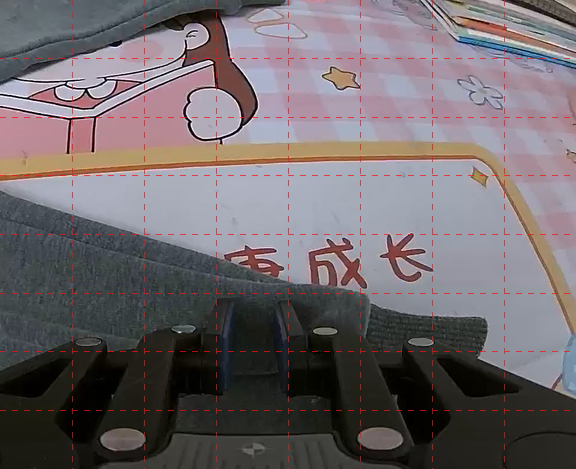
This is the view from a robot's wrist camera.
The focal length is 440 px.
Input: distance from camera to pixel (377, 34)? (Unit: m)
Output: I'd estimate 0.328 meters.
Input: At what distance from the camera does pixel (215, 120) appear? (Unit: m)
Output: Estimated at 0.232 meters.
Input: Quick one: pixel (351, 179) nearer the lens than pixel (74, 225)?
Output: no
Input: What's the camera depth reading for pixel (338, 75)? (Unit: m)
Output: I'd estimate 0.281 meters.
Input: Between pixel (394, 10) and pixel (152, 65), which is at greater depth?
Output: Probably pixel (394, 10).
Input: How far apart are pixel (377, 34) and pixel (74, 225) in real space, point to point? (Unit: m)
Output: 0.285 meters
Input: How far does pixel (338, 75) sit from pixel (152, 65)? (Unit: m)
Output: About 0.123 meters, straight-line.
